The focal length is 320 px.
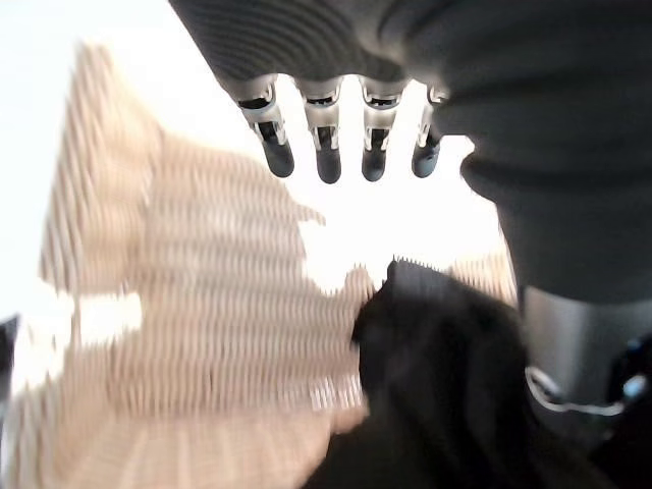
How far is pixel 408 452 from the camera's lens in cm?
11.6

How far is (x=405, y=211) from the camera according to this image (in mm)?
289

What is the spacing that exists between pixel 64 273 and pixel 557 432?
0.739 feet

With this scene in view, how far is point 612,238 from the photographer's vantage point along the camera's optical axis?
67 mm

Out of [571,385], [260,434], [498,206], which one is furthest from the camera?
[260,434]

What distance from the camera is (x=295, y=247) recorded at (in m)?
0.257

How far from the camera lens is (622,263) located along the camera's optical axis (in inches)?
2.95

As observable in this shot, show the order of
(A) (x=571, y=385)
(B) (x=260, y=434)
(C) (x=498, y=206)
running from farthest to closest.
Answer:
(B) (x=260, y=434) → (A) (x=571, y=385) → (C) (x=498, y=206)

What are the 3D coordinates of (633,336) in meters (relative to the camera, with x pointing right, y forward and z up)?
(0.085, 0.091, -0.021)

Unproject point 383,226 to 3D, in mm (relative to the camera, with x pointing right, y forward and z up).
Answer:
(45, 283, 32)

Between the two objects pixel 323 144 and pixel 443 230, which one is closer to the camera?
pixel 323 144

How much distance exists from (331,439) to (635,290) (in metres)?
0.114

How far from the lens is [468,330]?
0.458 ft

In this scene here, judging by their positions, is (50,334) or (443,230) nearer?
(50,334)

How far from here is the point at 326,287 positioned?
0.864 feet

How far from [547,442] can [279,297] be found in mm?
185

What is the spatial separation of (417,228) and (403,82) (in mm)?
210

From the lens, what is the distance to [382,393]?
0.135 m

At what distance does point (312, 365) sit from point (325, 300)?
0.173 feet

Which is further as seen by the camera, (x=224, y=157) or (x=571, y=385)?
(x=224, y=157)

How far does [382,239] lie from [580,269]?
202mm

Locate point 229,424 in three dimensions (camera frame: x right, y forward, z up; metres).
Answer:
(-0.072, 0.222, -0.112)

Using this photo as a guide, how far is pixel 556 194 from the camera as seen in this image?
0.062 metres
